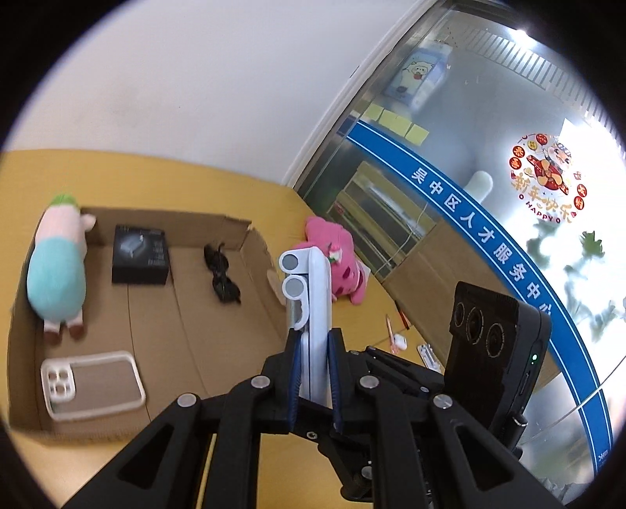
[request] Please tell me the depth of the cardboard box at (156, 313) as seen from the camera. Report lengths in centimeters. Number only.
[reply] 30.1
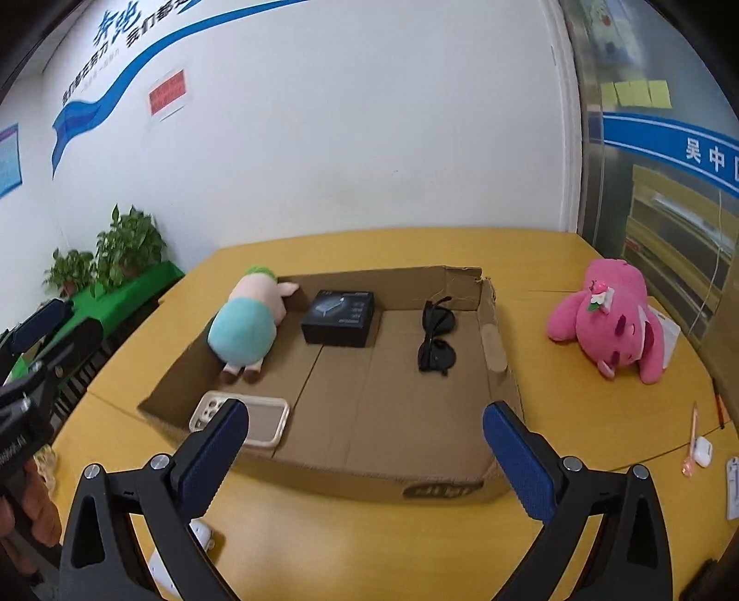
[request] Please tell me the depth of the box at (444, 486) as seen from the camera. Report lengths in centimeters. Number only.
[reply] 18.5
